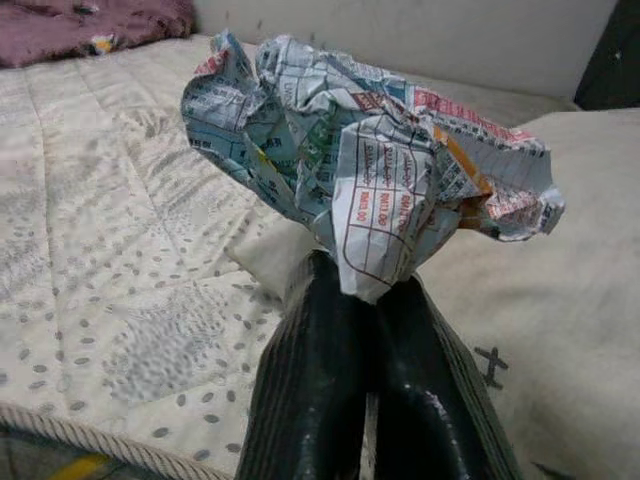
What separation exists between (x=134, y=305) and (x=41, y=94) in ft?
1.93

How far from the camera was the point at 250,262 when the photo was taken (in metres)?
0.30

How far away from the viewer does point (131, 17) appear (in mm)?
1197

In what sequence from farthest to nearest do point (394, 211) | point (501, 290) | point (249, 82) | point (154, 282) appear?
point (154, 282)
point (501, 290)
point (249, 82)
point (394, 211)

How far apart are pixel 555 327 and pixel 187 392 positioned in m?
0.20

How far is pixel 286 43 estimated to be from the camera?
3.60 inches

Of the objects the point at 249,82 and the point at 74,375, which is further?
the point at 74,375

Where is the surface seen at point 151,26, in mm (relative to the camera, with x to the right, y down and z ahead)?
(-484, -613, 1182)

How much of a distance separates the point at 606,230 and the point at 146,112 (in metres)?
0.67

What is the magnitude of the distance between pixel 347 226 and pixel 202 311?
263 millimetres

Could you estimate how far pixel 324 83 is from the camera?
0.08 m

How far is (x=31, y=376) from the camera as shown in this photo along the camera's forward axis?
248 mm

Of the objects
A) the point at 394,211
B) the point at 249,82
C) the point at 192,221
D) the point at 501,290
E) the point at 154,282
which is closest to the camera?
the point at 394,211

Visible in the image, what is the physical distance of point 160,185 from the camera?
0.47m

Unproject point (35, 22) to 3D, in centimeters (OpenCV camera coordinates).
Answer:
(-72.8, -55.5, 105.6)

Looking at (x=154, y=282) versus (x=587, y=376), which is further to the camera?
(x=154, y=282)

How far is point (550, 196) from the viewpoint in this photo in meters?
0.09

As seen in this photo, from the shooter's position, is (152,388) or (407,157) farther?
(152,388)

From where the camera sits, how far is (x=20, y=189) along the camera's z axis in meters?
0.43

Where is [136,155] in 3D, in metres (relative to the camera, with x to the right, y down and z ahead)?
(-0.236, -0.107, 0.531)

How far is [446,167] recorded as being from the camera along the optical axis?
0.258 ft

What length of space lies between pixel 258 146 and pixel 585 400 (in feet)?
0.52

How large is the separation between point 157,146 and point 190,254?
267mm
